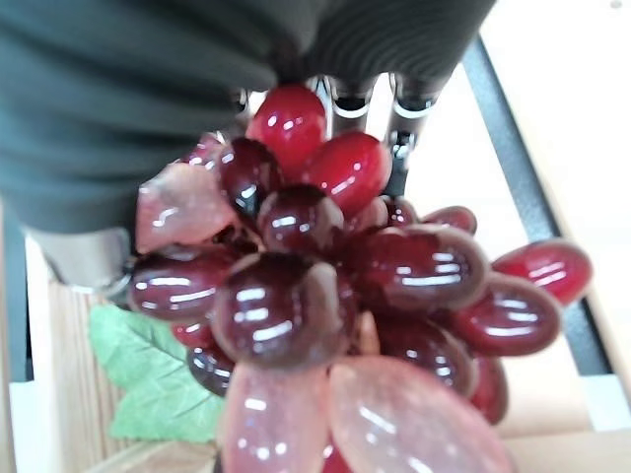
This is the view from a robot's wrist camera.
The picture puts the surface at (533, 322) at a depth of 7.2 centimetres.
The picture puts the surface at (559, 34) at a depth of 15.9 centimetres.
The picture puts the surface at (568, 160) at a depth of 15.5 centimetres.
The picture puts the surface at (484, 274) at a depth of 7.1 centimetres.
